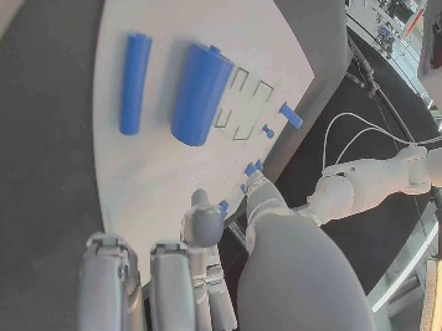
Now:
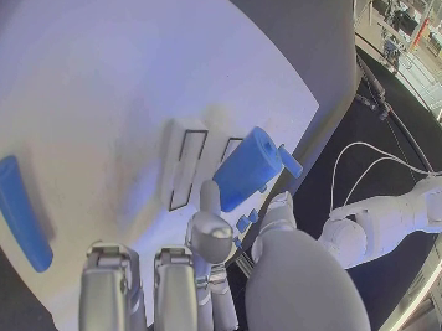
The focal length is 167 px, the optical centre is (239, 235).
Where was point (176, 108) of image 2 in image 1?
[232, 53]
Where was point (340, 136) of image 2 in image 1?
[333, 107]
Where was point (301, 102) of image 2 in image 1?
[301, 68]
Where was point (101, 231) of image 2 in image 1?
[166, 130]
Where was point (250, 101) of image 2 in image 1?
[270, 60]
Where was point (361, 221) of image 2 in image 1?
[350, 177]
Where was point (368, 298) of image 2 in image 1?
[357, 261]
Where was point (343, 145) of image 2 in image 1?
[335, 114]
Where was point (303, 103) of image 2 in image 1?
[303, 70]
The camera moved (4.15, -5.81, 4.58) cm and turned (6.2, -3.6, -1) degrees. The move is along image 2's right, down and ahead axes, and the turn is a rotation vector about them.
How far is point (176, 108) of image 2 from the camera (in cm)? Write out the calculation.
In image 1: (232, 53)
Lens distortion: too large to triangulate
Estimated depth: about 8.6 cm
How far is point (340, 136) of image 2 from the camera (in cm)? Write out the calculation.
In image 1: (333, 107)
Lens distortion: too large to triangulate
Estimated depth: about 57.9 cm
